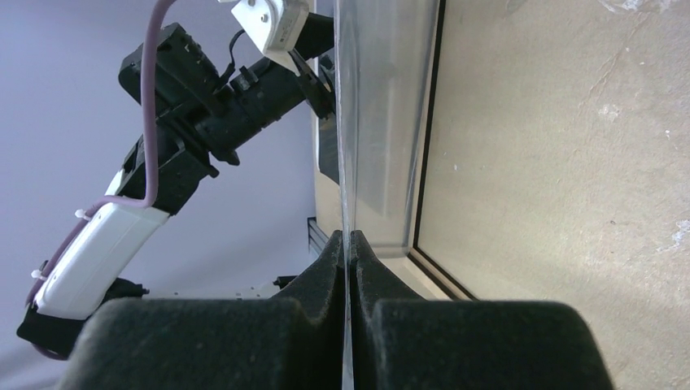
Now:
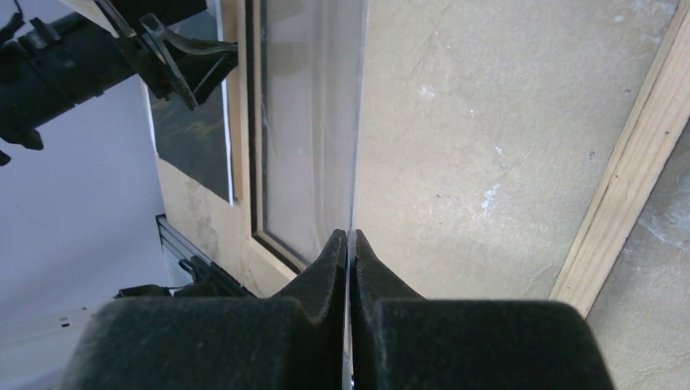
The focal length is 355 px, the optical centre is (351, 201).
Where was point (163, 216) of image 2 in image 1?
[313, 219]
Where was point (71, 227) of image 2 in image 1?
[246, 219]
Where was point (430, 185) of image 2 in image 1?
[603, 210]
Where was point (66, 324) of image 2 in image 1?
[241, 295]
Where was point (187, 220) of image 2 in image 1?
[335, 224]
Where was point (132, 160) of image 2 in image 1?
[296, 168]
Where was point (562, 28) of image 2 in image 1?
out of view
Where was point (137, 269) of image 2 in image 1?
[287, 262]
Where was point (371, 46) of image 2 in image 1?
[545, 66]
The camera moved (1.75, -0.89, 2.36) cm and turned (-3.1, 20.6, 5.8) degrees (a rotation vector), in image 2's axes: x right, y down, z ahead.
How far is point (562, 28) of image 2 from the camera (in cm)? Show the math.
In image 1: out of view, so can't triangulate
Estimated depth ≈ 16.6 cm
